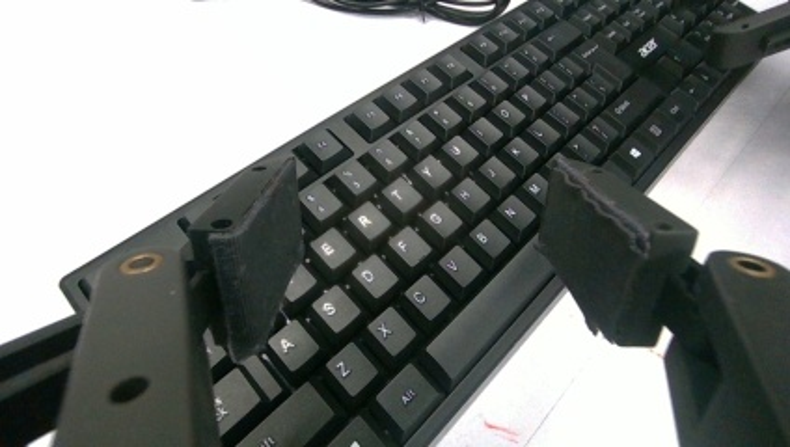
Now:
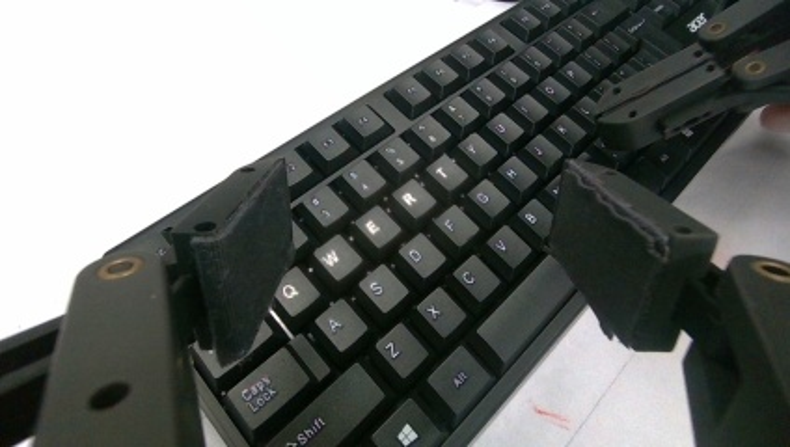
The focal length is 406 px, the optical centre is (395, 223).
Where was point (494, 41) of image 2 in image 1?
[453, 66]
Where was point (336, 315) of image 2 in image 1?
[289, 335]
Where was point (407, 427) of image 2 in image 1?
[355, 444]
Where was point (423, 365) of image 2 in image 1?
[373, 383]
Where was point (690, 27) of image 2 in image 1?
[641, 51]
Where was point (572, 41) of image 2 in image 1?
[528, 66]
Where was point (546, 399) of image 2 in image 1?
[497, 413]
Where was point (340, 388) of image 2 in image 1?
[291, 406]
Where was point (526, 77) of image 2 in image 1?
[482, 101]
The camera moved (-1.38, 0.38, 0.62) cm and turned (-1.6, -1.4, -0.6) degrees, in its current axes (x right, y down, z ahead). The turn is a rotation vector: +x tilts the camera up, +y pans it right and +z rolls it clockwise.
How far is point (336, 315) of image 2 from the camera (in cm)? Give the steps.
Match in image 1: (289, 335)
Lens distortion: small
With the camera's turn undone = (289, 335) rotated by (1.6, 1.4, 0.6) degrees = (299, 321)
Parallax in x = 299 − 336 = -37 px
Pixels from centre = 299 − 395 = -96 px
Depth = (focal length × move right − pixels from centre × move ahead) ÷ parallax = (406 × (-1.38) − (-96) × 0.62) ÷ (-37) = (-560.28 − (-59.52)) ÷ (-37) = -500.76 ÷ (-37) = 13.5 cm
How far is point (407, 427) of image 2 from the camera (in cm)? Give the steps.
Match in image 1: (355, 444)
Lens distortion: small
With the camera's turn undone = (355, 444) rotated by (1.6, 1.4, 0.6) degrees = (363, 429)
Parallax in x = 363 − 407 = -44 px
Pixels from centre = 363 − 395 = -32 px
Depth = (focal length × move right − pixels from centre × move ahead) ÷ parallax = (406 × (-1.38) − (-32) × 0.62) ÷ (-44) = (-560.28 − (-19.84)) ÷ (-44) = -540.44 ÷ (-44) = 12.3 cm
